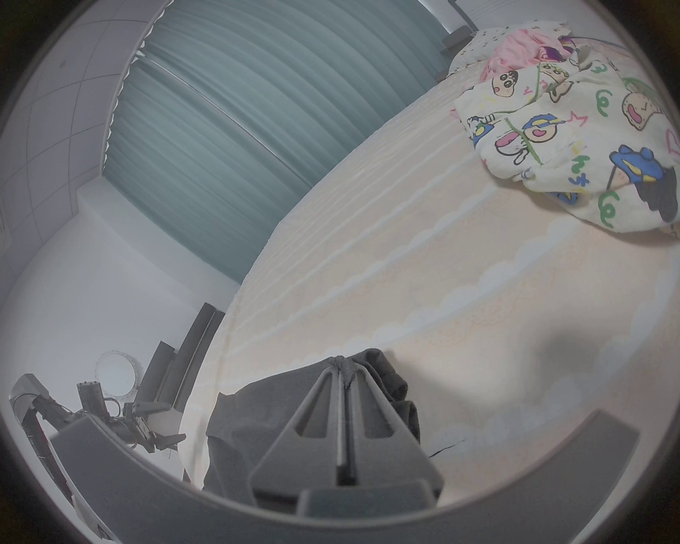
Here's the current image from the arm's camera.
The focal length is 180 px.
From the viewpoint of this photo, pixel (244, 192) is 1.493 m away.
Between pixel (305, 330) and pixel (277, 333), the lens is nearest to pixel (305, 330).
Looking through the camera, pixel (481, 250) is about 0.108 m away.
Pixel (182, 196) has a depth from the camera of 1.454 m.
The direct distance between pixel (182, 196) and pixel (277, 333) works out to 2.137 m.
Pixel (246, 238) lies at roughly 1.830 m from the camera.
